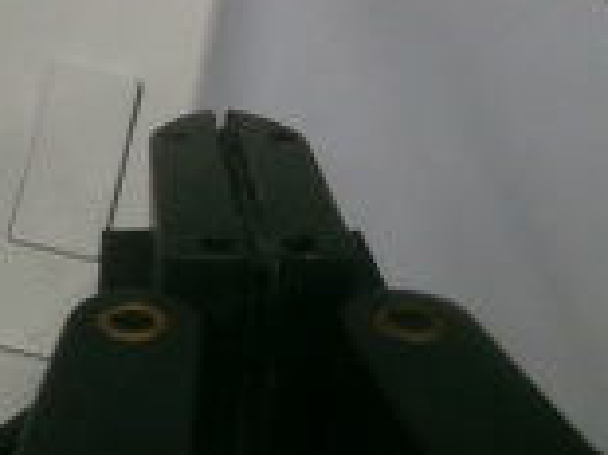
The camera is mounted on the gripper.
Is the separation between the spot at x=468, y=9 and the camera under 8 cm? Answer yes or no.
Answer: no
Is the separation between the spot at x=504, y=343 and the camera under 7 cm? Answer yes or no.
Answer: no
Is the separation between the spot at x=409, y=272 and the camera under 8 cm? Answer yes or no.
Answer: no
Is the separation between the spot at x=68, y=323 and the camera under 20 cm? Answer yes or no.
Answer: yes
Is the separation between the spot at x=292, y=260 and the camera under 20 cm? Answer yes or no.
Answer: yes
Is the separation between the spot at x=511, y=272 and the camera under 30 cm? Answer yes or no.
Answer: yes
